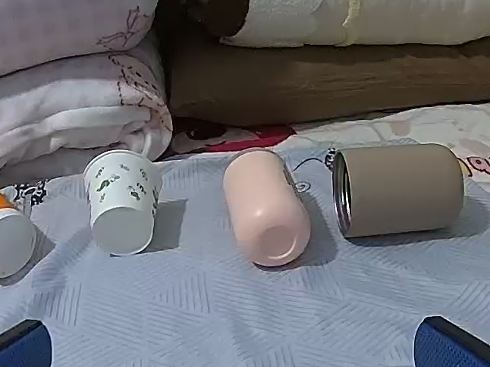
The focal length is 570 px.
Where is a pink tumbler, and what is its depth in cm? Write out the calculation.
Pixel: (268, 219)
Endpoints: (230, 222), (297, 194)
Size in pixels = sqrt((297 - 230)**2 + (222 - 194)**2) = 73 px
Real size ~ 5.7 cm
Distance = focal length * real size / size in pixels = 570 * 5.7 / 73 = 44.5 cm
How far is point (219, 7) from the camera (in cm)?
67.2
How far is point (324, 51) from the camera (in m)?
0.724
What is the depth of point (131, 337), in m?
0.388
